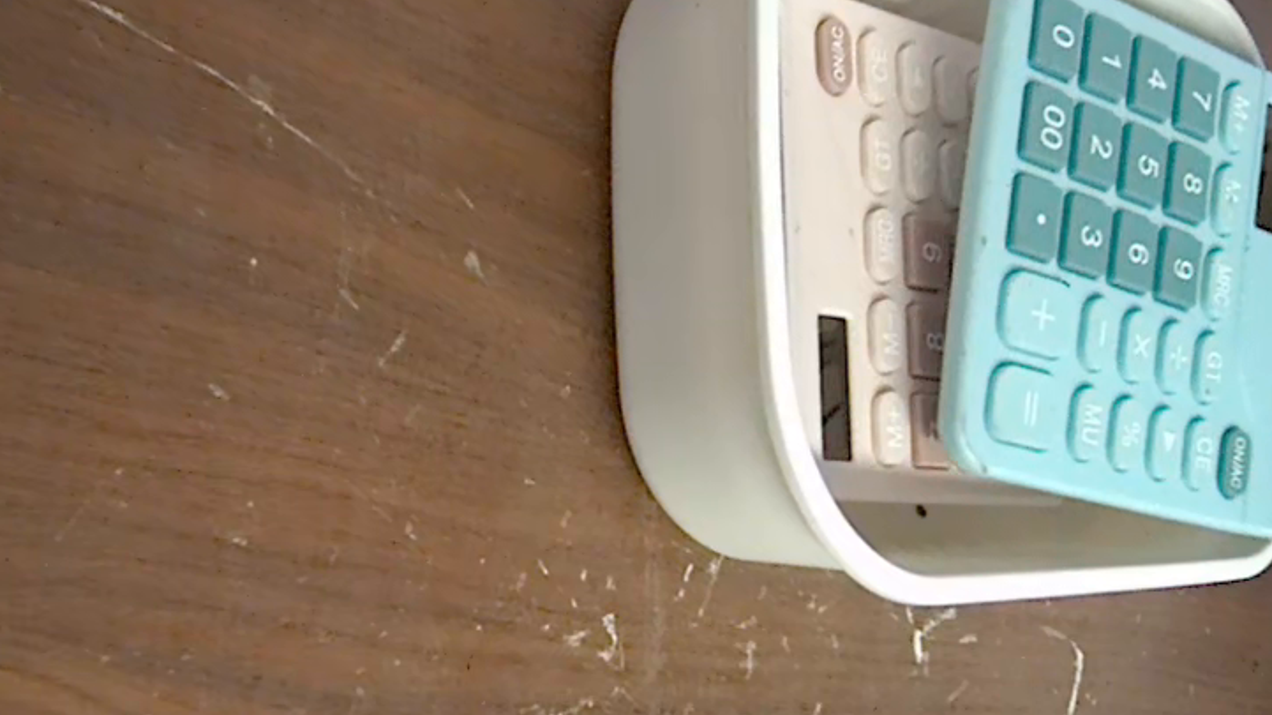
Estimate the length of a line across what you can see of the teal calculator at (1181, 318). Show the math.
True size ~ 11.5 cm
Edges: (1154, 514), (1219, 47)
Size in pixels = sqrt((1219 - 1154)**2 + (514 - 47)**2) = 472 px
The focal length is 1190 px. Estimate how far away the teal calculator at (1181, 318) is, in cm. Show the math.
Depth = focal length * true size / size in pixels = 1190 * 11.5 / 472 = 29.0 cm
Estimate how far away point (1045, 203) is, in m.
0.29
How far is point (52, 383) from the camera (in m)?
0.21
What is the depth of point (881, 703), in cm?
33.9
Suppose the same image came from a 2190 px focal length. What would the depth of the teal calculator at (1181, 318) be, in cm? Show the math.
Depth = focal length * true size / size in pixels = 2190 * 11.5 / 472 = 53.4 cm
